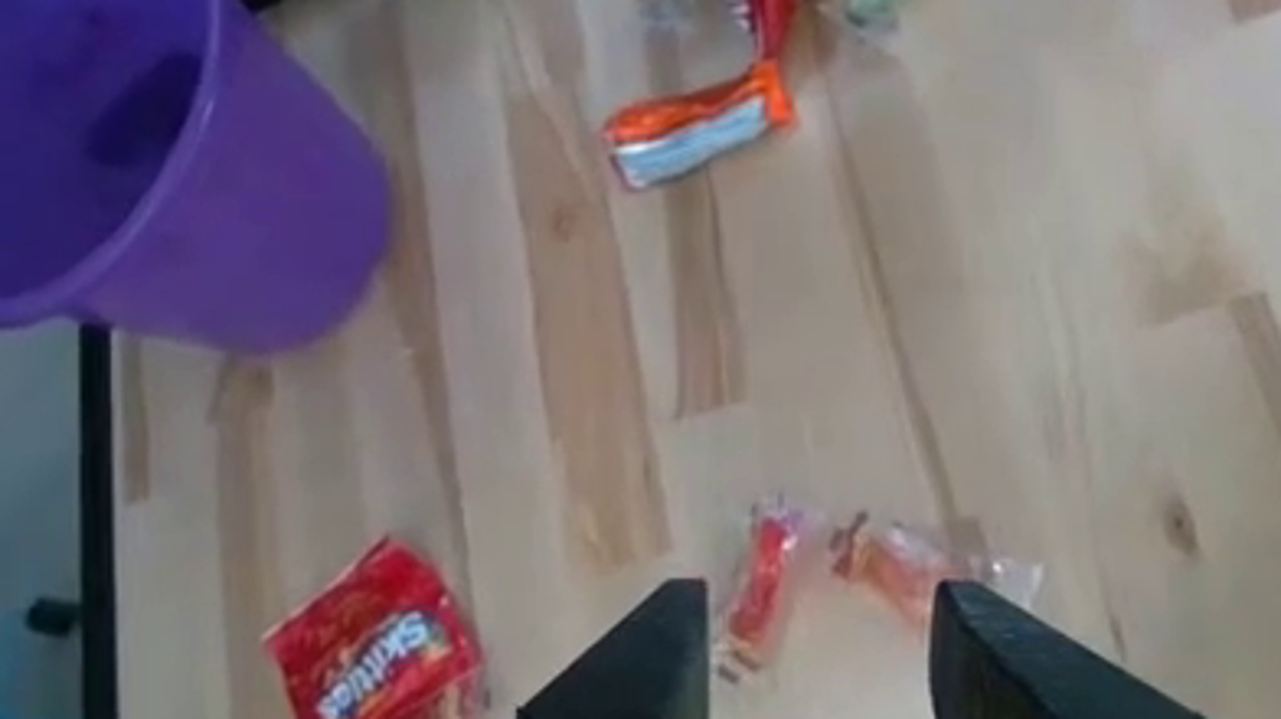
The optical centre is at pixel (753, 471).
Compute the position of the red packet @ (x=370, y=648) relative to the camera in m. Axis convention: x right, y down, z forward. (-0.148, 0.074, 0.418)
